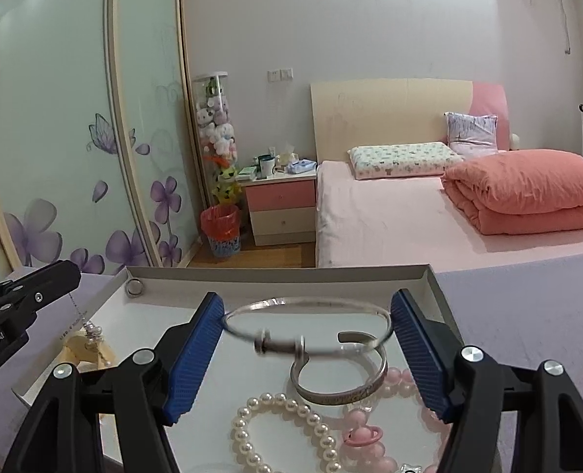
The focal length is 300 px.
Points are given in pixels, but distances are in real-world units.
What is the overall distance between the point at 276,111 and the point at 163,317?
193.6 cm

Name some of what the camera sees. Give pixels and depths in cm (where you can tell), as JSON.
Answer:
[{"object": "pink bead bracelet", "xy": [382, 458]}, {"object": "ring", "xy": [134, 288]}, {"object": "silver cuff", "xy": [338, 387]}, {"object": "thin silver bangle", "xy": [309, 326]}, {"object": "tray", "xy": [280, 273], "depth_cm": 28.8}, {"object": "pearl bracelet", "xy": [285, 448]}]

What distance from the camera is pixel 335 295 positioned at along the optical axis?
0.275 metres

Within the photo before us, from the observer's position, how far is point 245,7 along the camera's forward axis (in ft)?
5.435

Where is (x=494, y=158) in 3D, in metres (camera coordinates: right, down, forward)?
(0.822, -0.306, 0.995)

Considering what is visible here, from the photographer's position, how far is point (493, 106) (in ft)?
5.472

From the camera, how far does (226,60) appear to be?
1.840m

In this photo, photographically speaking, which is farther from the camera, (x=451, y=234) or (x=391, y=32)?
(x=391, y=32)

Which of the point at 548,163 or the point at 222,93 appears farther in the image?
the point at 222,93

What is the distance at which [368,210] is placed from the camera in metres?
1.239

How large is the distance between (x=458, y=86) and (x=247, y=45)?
1513 mm

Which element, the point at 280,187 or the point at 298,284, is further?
the point at 280,187

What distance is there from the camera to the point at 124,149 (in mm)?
1276

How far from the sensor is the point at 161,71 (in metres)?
1.559

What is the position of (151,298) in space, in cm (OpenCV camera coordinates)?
(-15.9, 7.2, 31.1)

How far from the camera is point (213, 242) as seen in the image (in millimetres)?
1906

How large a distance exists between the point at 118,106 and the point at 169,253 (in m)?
0.890

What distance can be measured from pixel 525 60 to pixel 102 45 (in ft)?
9.339
